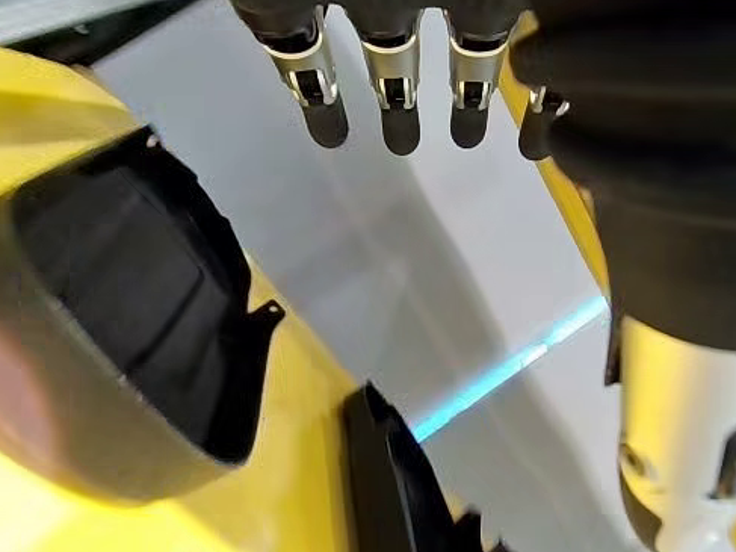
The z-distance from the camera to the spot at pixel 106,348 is 12.8 centimetres.
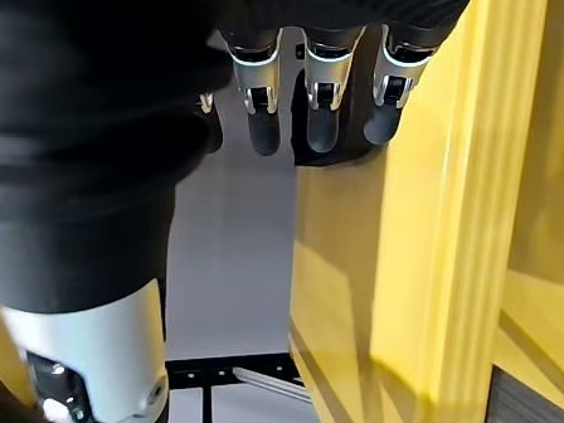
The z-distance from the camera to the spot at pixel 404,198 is 30.3 centimetres.
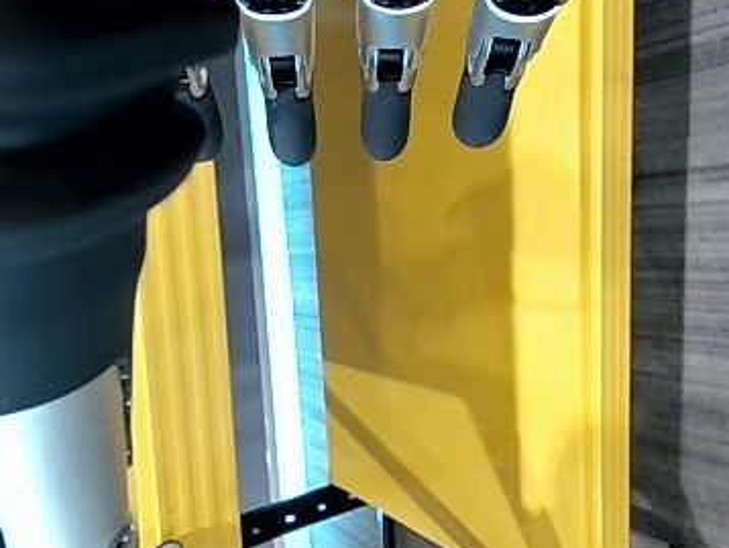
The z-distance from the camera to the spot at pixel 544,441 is 55.5 centimetres.
